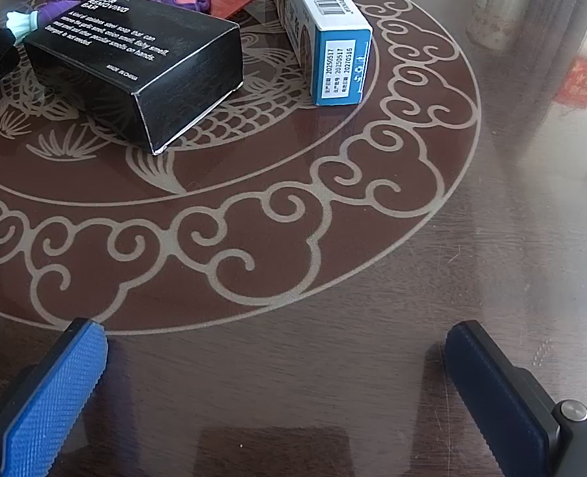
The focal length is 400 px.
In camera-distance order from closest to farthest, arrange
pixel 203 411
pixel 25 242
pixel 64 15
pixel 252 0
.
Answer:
pixel 203 411 → pixel 25 242 → pixel 64 15 → pixel 252 0

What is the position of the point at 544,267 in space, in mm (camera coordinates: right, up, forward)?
(97, -13, 133)

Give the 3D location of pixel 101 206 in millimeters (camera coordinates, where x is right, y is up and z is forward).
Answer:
(-72, 11, 140)

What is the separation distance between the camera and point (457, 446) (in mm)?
101

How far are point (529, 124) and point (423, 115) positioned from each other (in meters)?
0.06

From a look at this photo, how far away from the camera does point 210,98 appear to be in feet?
0.53

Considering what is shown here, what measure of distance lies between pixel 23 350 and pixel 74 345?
1.56 inches

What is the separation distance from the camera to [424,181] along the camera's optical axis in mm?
152

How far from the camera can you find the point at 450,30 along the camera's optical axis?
223 millimetres

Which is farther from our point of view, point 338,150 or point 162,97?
point 338,150

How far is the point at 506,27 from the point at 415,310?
0.794 feet

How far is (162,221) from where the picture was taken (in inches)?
5.41

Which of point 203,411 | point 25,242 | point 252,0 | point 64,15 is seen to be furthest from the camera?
point 252,0

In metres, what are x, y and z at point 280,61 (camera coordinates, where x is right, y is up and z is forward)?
(-0.006, 0.090, 0.191)

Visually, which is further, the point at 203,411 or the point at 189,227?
the point at 189,227

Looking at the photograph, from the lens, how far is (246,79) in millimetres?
181

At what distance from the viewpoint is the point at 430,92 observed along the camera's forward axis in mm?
184

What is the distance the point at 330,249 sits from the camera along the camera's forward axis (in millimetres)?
134

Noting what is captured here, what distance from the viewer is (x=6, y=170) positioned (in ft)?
0.48

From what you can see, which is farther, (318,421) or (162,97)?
(162,97)

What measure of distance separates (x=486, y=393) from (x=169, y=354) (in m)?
0.09

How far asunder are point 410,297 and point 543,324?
0.172ft

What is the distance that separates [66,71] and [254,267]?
0.386 feet
